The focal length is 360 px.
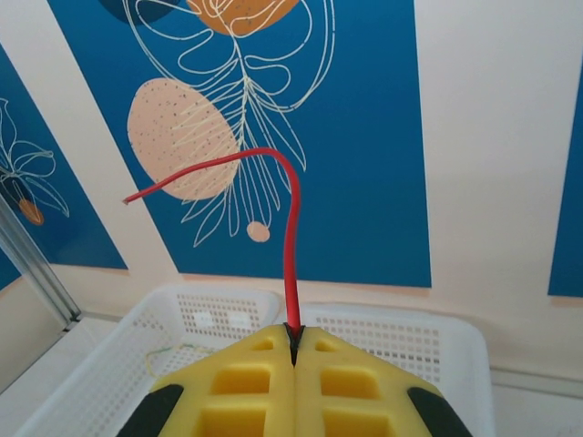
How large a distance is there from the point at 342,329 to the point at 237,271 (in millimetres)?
187

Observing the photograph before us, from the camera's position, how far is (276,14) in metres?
0.347

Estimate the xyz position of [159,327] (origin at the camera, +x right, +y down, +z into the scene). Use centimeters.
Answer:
(-23.0, 19.3, 63.3)

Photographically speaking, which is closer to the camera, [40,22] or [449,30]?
[449,30]

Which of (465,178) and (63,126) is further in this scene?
(63,126)

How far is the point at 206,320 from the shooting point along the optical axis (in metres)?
0.630

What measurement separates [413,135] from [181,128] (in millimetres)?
284

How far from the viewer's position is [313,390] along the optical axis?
0.063 metres

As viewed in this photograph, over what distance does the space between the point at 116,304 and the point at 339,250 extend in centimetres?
55.4

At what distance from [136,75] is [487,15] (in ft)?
1.263

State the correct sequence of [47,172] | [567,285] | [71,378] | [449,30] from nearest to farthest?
[449,30] < [567,285] < [71,378] < [47,172]

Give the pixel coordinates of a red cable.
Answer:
(290,246)

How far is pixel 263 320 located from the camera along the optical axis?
531 millimetres

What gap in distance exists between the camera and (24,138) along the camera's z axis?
58.5 centimetres

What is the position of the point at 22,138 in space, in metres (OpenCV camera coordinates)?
(-0.443, -0.132, 0.587)

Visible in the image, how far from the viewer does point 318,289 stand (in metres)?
0.530

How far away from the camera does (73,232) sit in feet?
2.245

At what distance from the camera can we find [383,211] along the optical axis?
0.422 m
